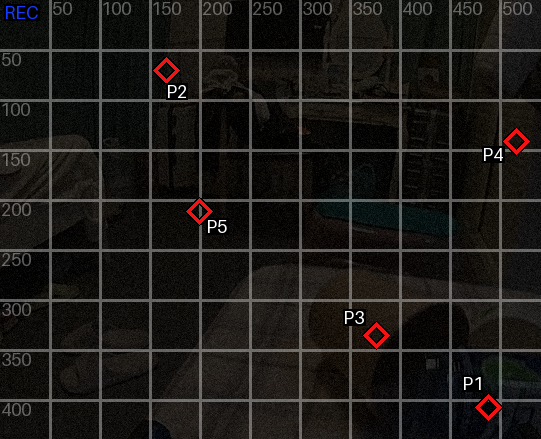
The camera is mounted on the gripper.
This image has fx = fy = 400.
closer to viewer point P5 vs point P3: Point P3
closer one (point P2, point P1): Point P1
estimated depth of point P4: 136cm
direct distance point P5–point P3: 236cm
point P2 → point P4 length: 263cm
